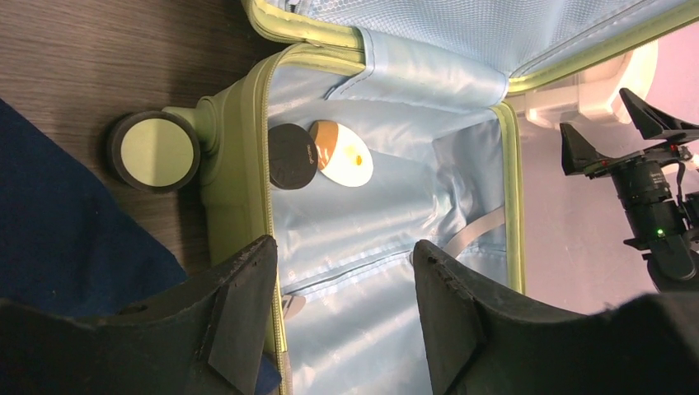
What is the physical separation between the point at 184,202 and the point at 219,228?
0.05 meters

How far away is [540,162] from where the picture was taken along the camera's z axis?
0.70 m

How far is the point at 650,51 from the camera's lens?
21.99 inches

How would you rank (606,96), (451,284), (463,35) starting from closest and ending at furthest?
1. (451,284)
2. (463,35)
3. (606,96)

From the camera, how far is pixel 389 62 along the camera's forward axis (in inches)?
11.59

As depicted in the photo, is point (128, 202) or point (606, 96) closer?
point (128, 202)

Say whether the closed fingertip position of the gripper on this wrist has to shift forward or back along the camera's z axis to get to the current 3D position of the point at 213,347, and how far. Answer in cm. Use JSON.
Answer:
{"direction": "back", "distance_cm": 7.2}

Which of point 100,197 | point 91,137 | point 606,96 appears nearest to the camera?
point 100,197

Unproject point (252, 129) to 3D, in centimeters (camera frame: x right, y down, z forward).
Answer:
(-5.7, -4.2, 21.0)

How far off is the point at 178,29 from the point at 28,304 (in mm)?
242

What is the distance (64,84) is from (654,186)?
0.65m

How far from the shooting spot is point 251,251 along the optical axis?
0.390 feet

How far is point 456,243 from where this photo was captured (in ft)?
1.77

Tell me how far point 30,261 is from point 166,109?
150 millimetres

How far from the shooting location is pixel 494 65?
423 mm

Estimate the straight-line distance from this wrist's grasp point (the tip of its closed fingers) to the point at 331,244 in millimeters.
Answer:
247

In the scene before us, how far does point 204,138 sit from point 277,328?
0.492ft

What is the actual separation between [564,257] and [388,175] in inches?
17.36

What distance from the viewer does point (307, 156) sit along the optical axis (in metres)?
0.35

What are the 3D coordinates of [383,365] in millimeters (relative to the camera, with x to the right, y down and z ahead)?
(45, 218, 466)

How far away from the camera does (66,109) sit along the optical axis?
239 millimetres

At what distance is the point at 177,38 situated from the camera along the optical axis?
0.29m

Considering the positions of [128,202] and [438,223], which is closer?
[128,202]

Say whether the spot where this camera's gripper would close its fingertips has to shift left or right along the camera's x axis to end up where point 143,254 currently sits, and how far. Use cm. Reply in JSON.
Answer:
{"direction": "left", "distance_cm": 9.3}

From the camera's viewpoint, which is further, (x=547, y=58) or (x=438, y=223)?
(x=438, y=223)

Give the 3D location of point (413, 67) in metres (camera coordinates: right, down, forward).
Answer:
(0.057, -0.118, 0.315)

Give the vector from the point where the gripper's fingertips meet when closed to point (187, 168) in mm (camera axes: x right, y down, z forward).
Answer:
(-111, -40, 99)
